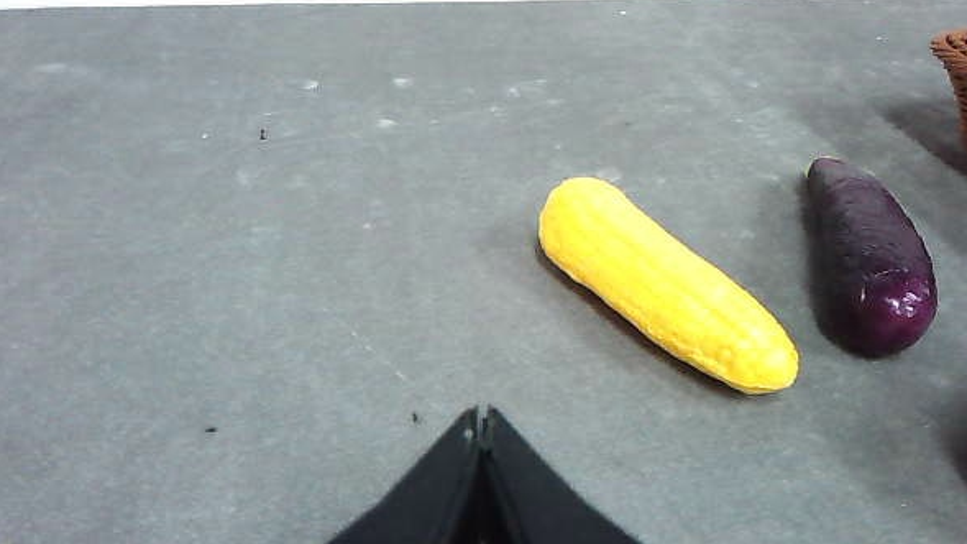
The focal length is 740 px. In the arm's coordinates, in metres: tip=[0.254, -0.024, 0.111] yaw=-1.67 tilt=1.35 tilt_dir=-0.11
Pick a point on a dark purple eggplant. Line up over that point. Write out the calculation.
Dark purple eggplant: at (872, 253)
Where the gripper would land: below the image
Gap right in the image ≈ 0.166 m
Gap up in the image ≈ 0.172 m
Image right, in the arm's axes = (cos(yaw), sin(yaw)) = (cos(-1.67), sin(-1.67)) = (-0.099, -0.995)
Image up, in the arm's axes = (-sin(yaw), cos(yaw)) = (0.995, -0.099)
Move = gap right × image right + gap up × image up = 0.166 × (-0.099, -0.995) + 0.172 × (0.995, -0.099) = (0.155, -0.182) m
New position = tip + move = (0.254, -0.024) + (0.155, -0.182) = (0.409, -0.206) m
Length of the move = √(0.155² + (-0.182)²) = 0.239 m
Already lined up (within 0.02 m)? 0.239 ≥ 0.02, so no
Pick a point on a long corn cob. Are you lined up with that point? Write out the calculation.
Long corn cob: at (665, 283)
Where the gripper would land: below the image
Gap right in the image ≈ 0.075 m
Gap up in the image ≈ 0.147 m
Image right, in the arm's axes = (cos(yaw), sin(yaw)) = (cos(-1.67), sin(-1.67)) = (-0.099, -0.995)
Image up, in the arm's axes = (-sin(yaw), cos(yaw)) = (0.995, -0.099)
Move = gap right × image right + gap up × image up = 0.075 × (-0.099, -0.995) + 0.147 × (0.995, -0.099) = (0.139, -0.089) m
New position = tip + move = (0.254, -0.024) + (0.139, -0.089) = (0.393, -0.113) m
Length of the move = √(0.139² + (-0.089)²) = 0.165 m
Lined up (within 0.02 m)? 0.165 ≥ 0.02, so no
